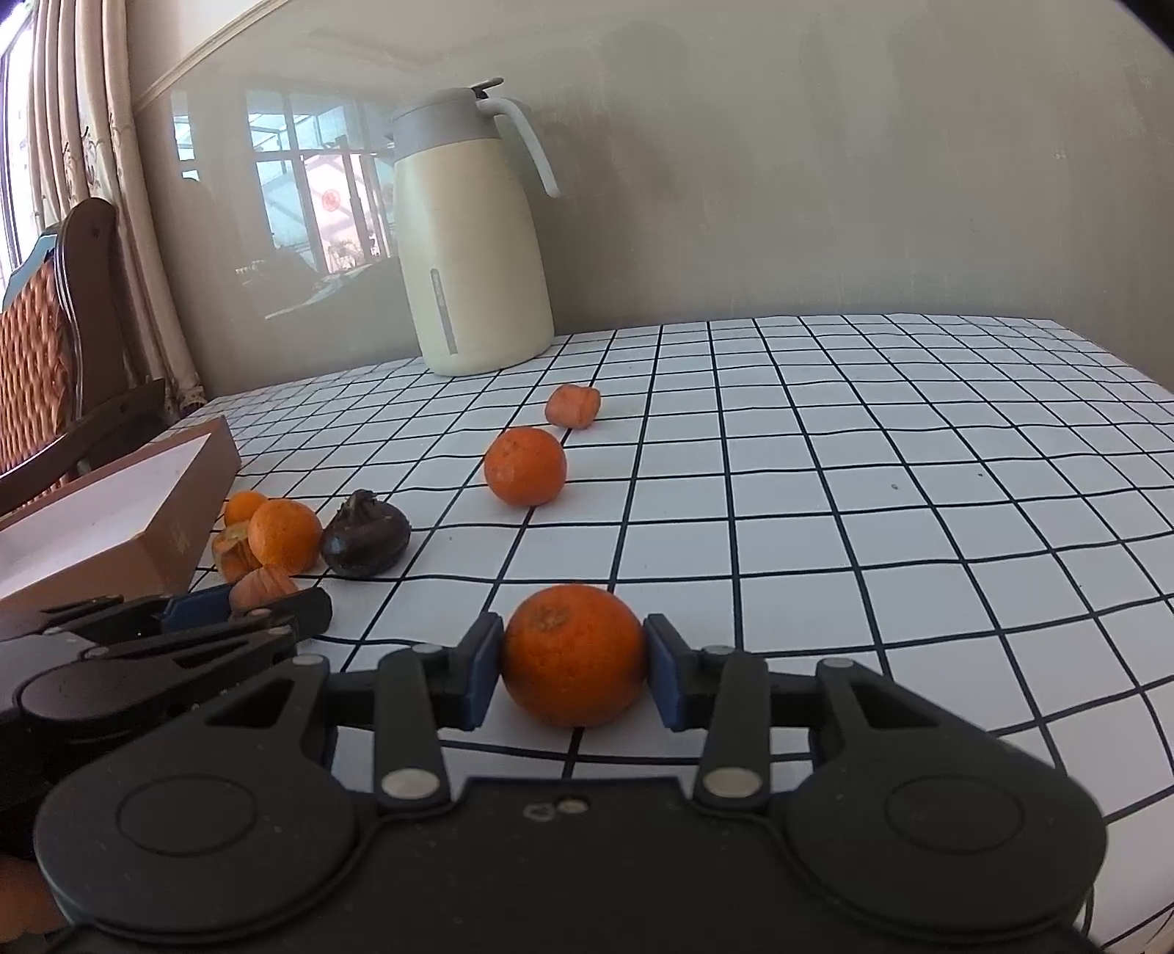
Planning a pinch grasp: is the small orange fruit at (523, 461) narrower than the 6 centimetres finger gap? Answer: yes
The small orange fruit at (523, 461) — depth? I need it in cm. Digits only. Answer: 24.9
